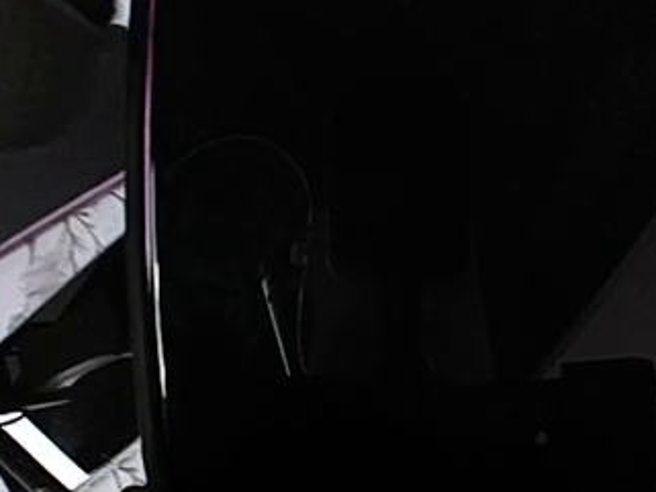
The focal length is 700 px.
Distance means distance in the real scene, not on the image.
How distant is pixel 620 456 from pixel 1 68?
0.298 ft

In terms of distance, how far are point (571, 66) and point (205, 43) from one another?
0.046 m

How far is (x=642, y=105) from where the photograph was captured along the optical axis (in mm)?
80

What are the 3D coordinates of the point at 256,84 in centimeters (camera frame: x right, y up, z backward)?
(-0.9, 2.0, -8.5)

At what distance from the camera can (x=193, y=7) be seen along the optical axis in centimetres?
8.5

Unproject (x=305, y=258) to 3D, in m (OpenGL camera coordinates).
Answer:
(-0.003, -0.002, -0.086)

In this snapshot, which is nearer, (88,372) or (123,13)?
(88,372)

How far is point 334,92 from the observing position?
84 mm

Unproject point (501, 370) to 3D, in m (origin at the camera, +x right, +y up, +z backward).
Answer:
(0.021, -0.016, -0.084)

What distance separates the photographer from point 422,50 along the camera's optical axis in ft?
0.269

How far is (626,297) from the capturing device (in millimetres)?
82

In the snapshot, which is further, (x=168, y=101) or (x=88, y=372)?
(x=88, y=372)

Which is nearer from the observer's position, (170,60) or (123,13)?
(170,60)

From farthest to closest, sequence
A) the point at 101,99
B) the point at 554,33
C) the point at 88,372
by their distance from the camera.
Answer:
1. the point at 101,99
2. the point at 88,372
3. the point at 554,33

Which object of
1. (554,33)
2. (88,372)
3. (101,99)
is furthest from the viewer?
(101,99)

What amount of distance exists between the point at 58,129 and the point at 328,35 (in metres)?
0.035

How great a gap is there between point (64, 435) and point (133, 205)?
207 millimetres

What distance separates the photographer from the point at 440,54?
8.2 cm

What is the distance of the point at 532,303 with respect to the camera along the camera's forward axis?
3.28 inches

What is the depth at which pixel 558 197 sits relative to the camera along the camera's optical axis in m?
0.082

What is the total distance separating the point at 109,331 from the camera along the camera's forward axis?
264 millimetres

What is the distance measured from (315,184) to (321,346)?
0.066ft

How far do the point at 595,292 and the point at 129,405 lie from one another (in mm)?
214
